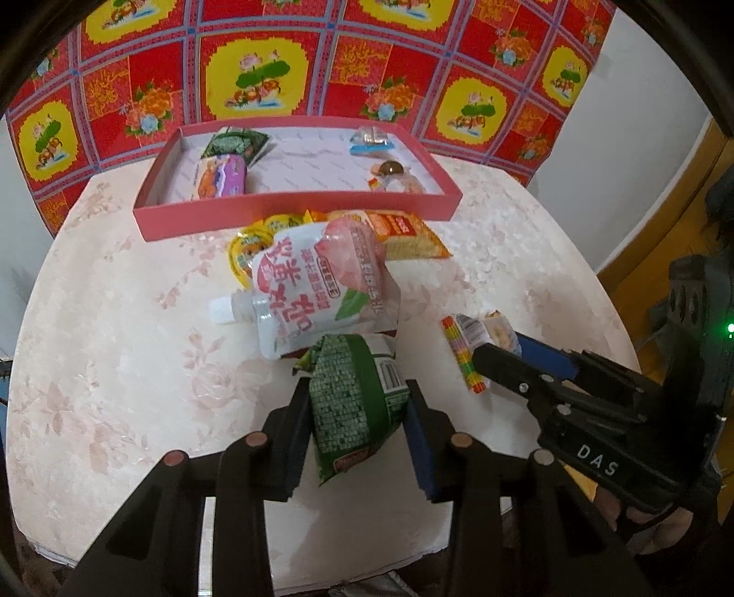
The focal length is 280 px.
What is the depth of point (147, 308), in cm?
14.7
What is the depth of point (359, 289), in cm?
13.8
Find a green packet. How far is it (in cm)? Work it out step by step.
Pixel: (358, 390)
Edge pixels: (313, 411), (408, 390)
Size in pixels = sqrt((408 - 313)^2 + (411 - 390)^2) = 97 px
Actual size: about 3.8 cm
Distance = focal length * actual size / size in pixels = 280 * 3.8 / 97 = 11.0 cm
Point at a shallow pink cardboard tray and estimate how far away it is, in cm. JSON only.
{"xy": [307, 168], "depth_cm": 25.9}
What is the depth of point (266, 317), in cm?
14.0
